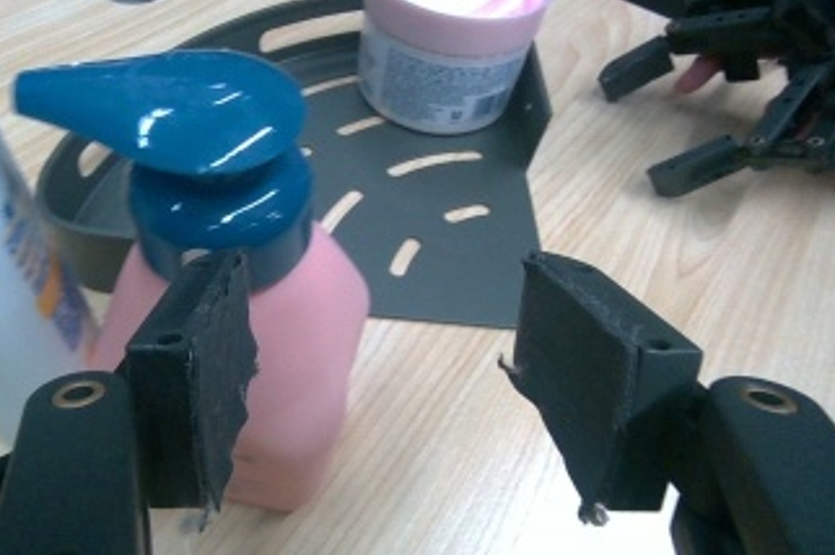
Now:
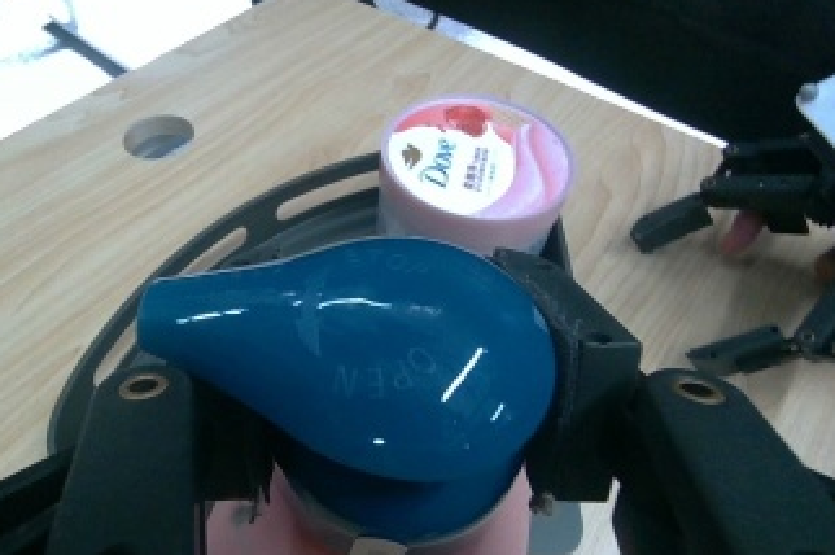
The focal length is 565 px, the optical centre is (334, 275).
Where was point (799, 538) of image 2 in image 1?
on the gripper
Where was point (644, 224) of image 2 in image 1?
[611, 69]
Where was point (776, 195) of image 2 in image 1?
[734, 29]
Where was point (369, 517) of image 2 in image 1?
moved
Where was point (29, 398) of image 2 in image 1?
hidden
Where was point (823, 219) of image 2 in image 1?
[775, 46]
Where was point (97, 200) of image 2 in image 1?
[74, 36]
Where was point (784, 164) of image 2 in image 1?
[742, 1]
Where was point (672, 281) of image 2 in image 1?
[635, 125]
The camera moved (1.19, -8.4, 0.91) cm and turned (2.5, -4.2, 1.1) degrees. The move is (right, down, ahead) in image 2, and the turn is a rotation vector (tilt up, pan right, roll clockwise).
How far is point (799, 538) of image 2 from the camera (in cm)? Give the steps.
Match in image 1: it moves with the camera, so can't triangulate
Depth by eye ≈ 4.8 cm
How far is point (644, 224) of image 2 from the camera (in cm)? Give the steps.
Match in image 1: (611, 69)
Lens distortion: small
With the camera's turn undone = (611, 69) rotated by (-2.5, 4.2, -1.1) degrees = (656, 83)
Disparity in y = 83 − 224 = -141 px
Pixels from centre = 83 − 275 = -192 px
Depth = (focal length × move down − pixels from centre × move ahead) / disparity = (565 × (-8.4) − (-192) × 0.91) / (-141) = (-4746 − (-174.72)) / (-141) = -4571.28 / (-141) = 32.4 cm
